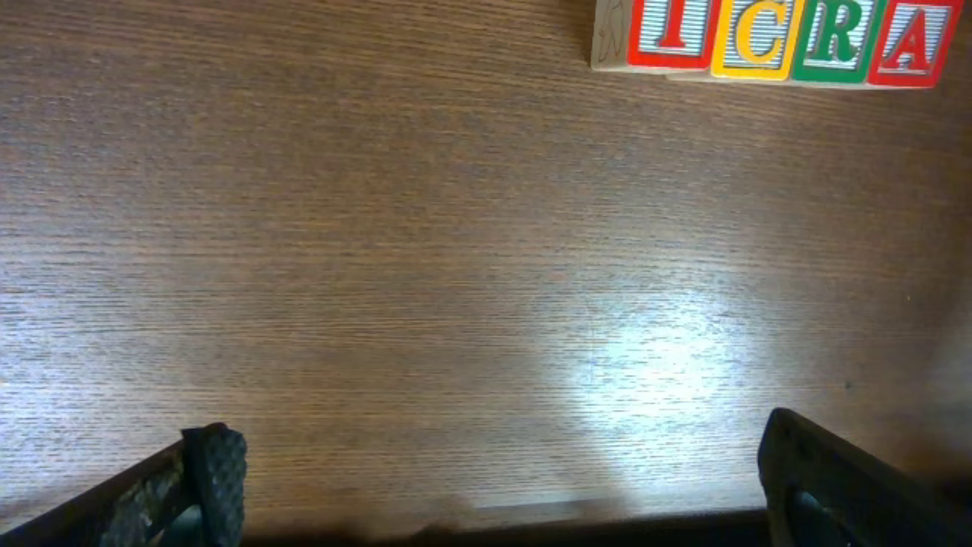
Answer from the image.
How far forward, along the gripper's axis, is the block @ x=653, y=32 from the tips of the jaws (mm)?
103 mm
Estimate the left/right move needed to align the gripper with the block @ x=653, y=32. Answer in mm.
right: 53 mm
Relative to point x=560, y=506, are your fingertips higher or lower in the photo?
higher
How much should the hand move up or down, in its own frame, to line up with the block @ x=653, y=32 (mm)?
up: 73 mm
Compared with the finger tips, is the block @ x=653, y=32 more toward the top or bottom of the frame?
top
